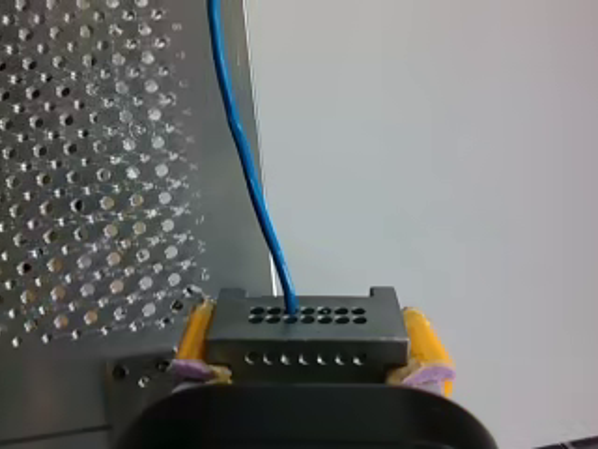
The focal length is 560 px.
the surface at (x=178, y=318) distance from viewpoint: 0.412 m
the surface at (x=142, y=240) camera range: 0.408 m
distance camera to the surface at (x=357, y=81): 0.439 m
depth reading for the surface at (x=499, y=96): 0.462 m
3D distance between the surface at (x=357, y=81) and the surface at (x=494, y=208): 0.152 m
